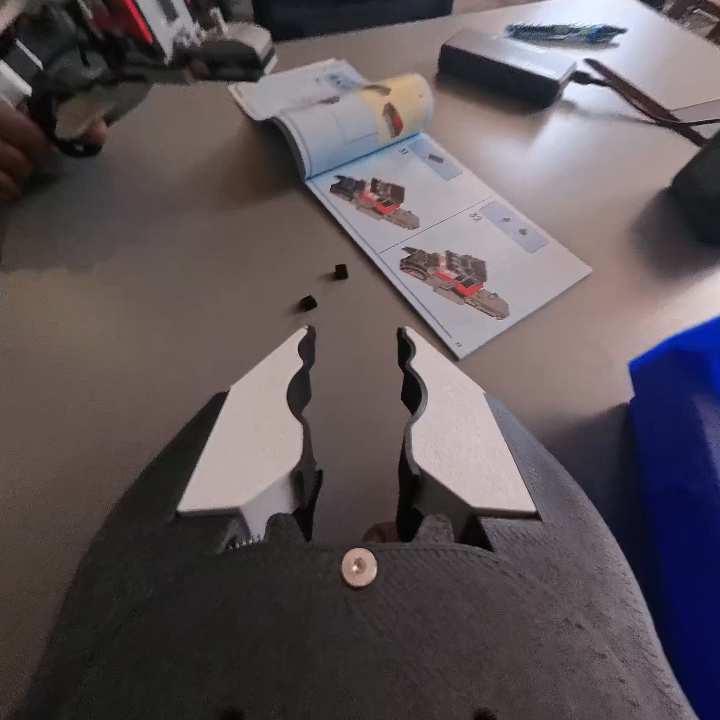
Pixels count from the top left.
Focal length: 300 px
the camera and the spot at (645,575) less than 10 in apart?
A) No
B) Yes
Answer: B)
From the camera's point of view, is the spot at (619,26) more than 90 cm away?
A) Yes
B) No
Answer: B)
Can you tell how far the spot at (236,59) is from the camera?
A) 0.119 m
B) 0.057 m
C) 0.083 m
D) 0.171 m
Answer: D)
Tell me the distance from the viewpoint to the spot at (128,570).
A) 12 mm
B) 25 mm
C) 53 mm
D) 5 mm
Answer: C)
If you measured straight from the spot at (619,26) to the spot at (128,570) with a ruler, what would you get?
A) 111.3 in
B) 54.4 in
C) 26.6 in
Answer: C)
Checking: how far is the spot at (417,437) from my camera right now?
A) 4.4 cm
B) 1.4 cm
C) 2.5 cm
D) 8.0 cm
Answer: D)
